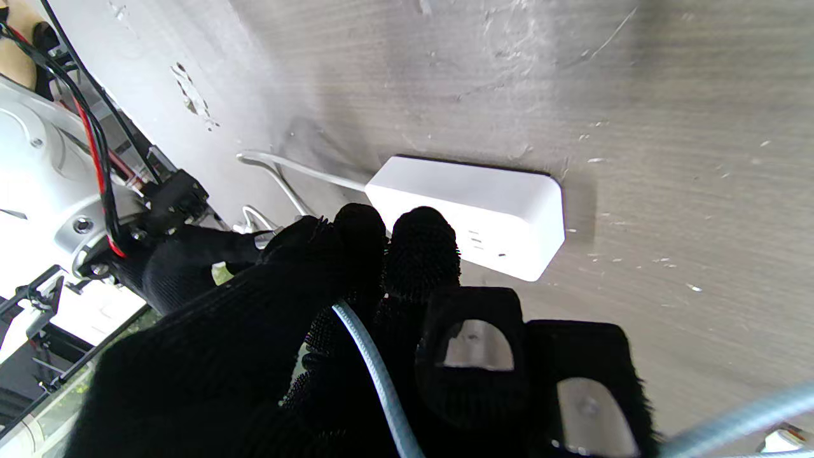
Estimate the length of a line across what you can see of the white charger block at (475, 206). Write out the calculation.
Real span ≈ 11.3 cm
Edge pixels: (376, 173), (564, 237)
Apparent span = √((564 − 376)² + (237 − 173)²) = 199 px
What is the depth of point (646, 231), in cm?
15.2
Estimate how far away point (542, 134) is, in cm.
15.0
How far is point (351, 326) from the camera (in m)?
0.09
